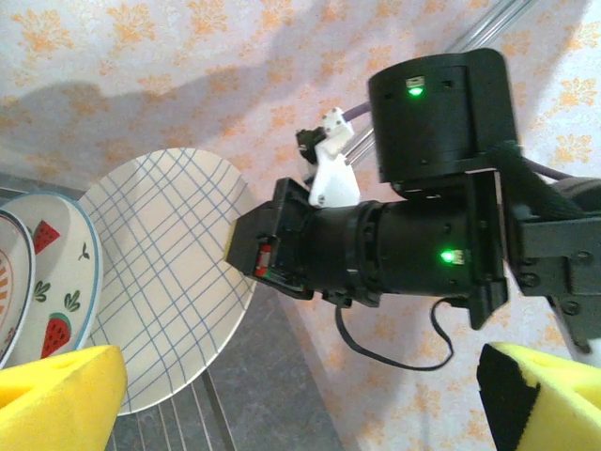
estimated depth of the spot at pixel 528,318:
57.1 cm
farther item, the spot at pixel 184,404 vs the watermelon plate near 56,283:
the spot at pixel 184,404
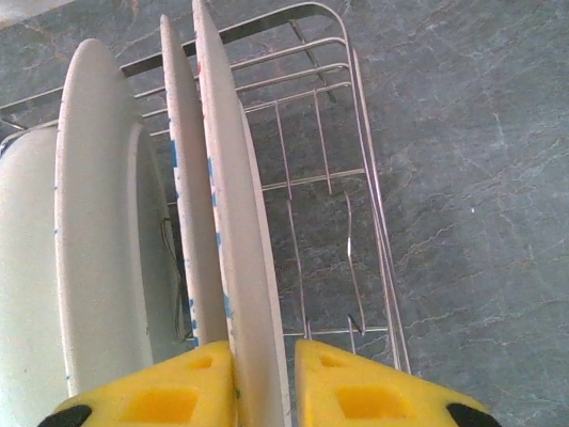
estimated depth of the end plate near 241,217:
9.6 cm
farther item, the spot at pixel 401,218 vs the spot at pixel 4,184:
the spot at pixel 401,218
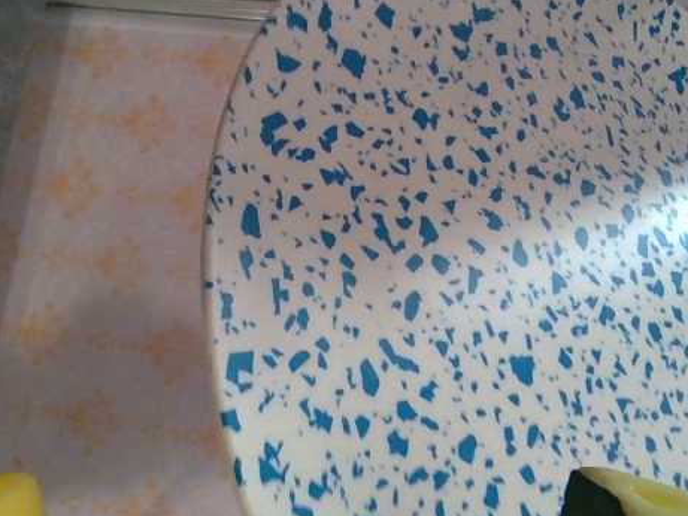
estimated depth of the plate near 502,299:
13.5 cm
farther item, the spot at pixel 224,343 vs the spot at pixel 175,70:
the spot at pixel 175,70
